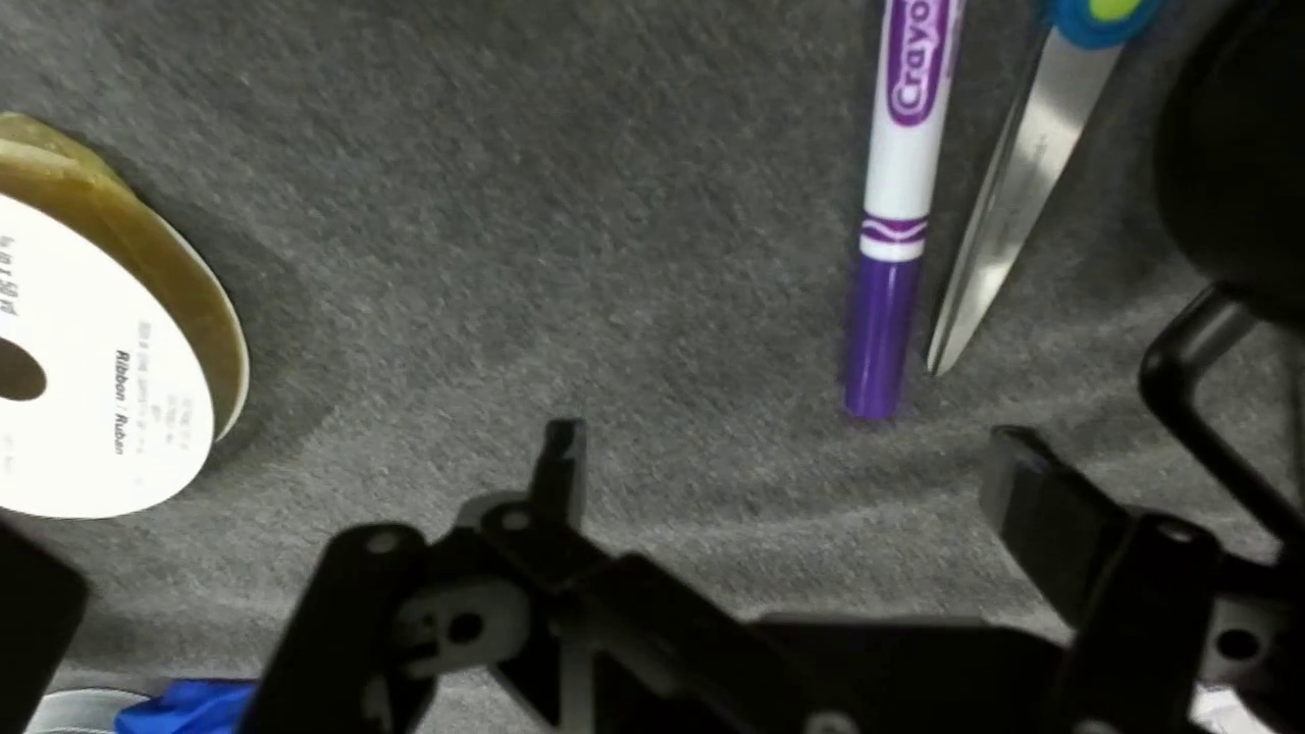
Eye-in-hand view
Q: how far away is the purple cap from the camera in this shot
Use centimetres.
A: 18.1 centimeters
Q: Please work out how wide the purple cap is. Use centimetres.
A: 1.4 centimeters
